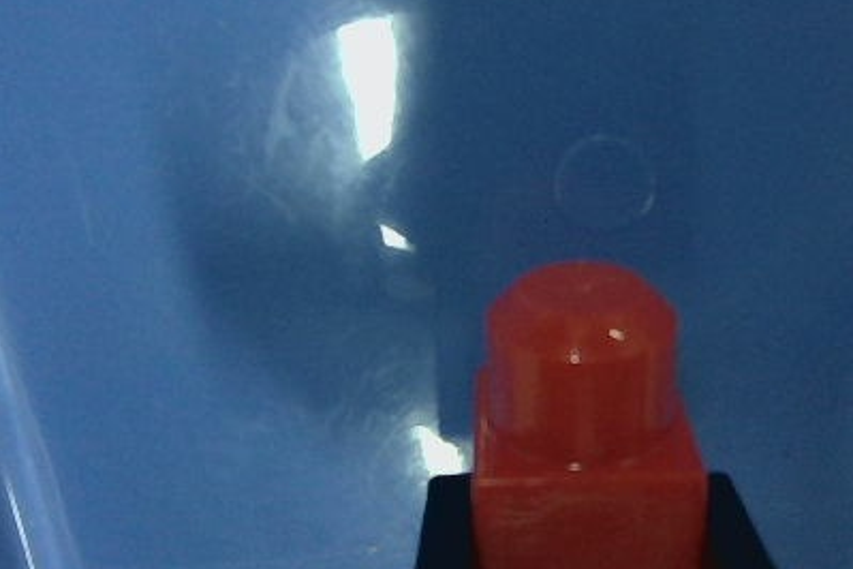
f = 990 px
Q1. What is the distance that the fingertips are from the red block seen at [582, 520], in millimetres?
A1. 33mm from the fingertips.

